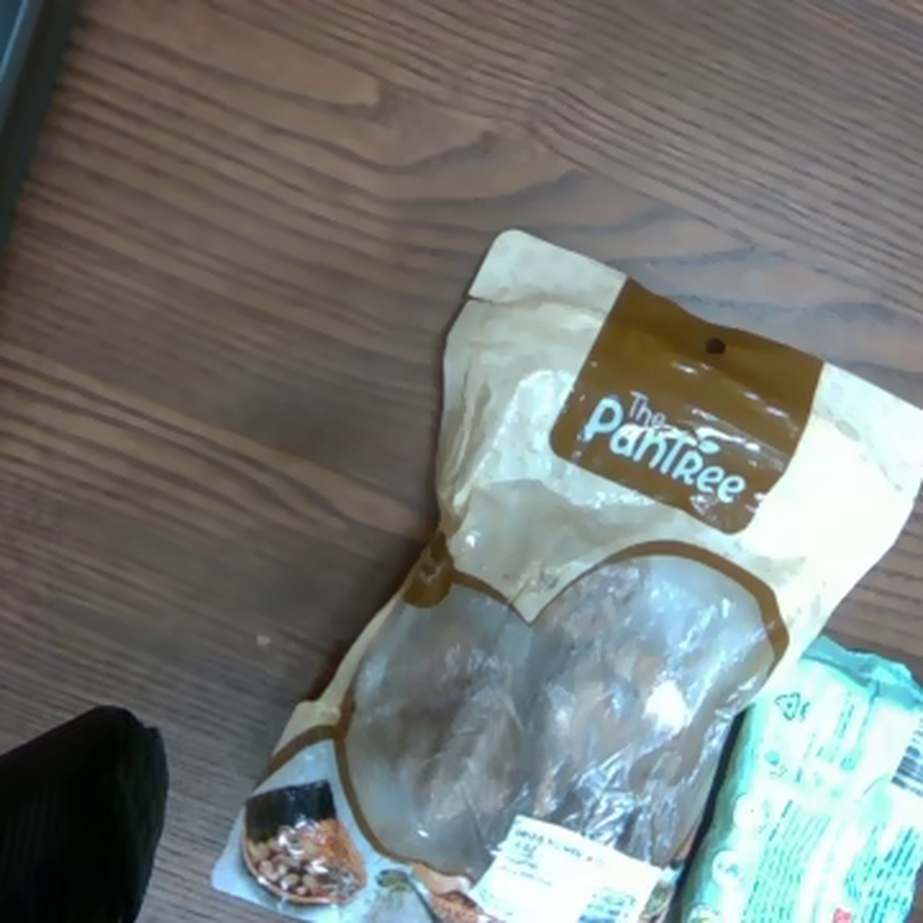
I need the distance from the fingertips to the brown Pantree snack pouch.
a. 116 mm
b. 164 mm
b
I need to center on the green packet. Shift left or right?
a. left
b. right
b
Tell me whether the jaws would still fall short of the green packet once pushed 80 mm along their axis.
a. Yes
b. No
a
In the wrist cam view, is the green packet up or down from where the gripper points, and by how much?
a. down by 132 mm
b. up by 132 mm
a
